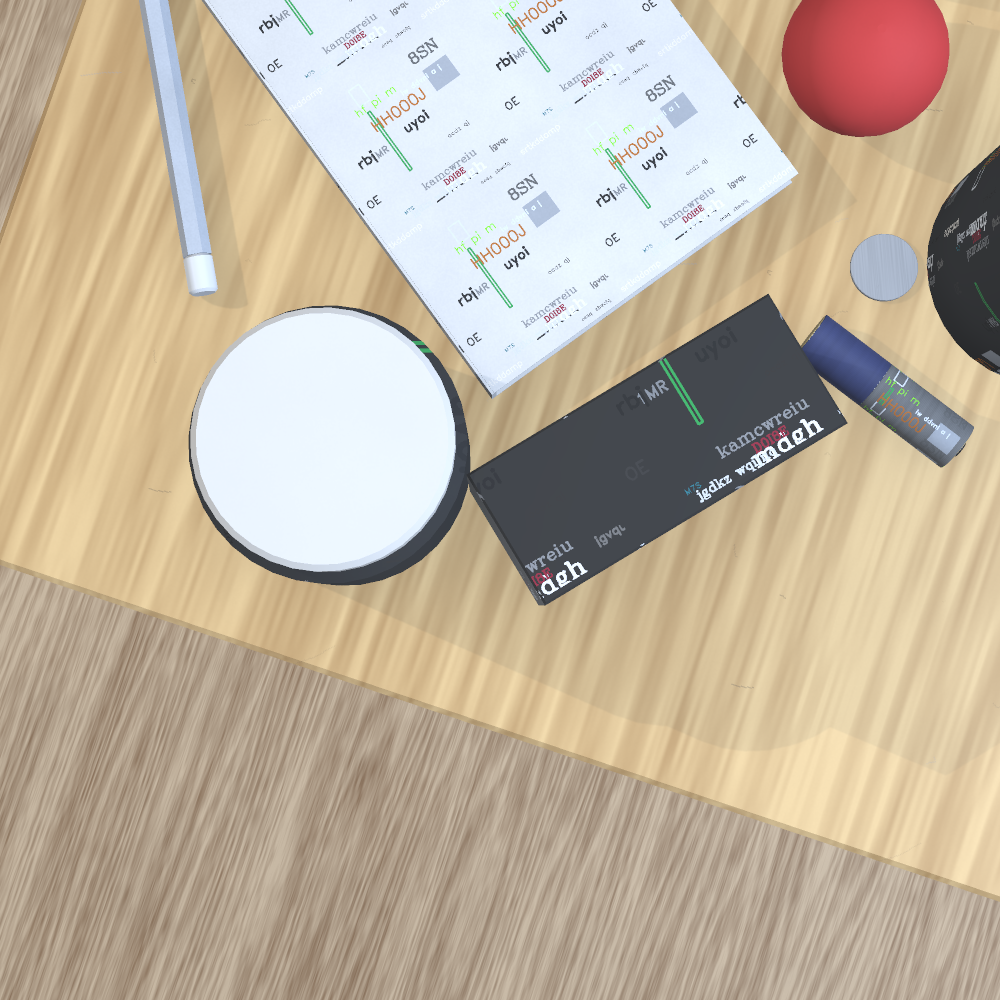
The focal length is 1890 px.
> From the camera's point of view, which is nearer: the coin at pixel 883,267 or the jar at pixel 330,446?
jar
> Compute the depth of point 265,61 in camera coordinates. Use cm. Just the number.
66.4
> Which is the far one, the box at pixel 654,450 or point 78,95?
point 78,95
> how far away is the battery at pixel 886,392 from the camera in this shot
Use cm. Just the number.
65.5
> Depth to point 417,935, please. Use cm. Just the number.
129.3
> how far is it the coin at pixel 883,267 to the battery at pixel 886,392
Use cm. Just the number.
4.9
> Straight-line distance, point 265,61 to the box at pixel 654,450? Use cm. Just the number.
20.8
